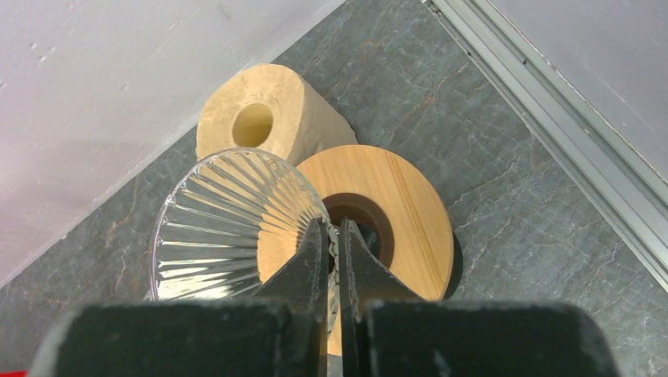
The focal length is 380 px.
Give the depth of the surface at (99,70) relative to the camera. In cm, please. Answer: 39.4 centimeters
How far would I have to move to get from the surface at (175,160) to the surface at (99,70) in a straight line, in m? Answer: 0.143 meters
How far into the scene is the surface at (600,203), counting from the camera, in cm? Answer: 29.1 centimeters
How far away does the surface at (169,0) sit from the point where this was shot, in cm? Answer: 36.4 centimeters
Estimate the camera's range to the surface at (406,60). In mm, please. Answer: 387 millimeters
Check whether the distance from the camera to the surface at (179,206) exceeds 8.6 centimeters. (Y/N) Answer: Y
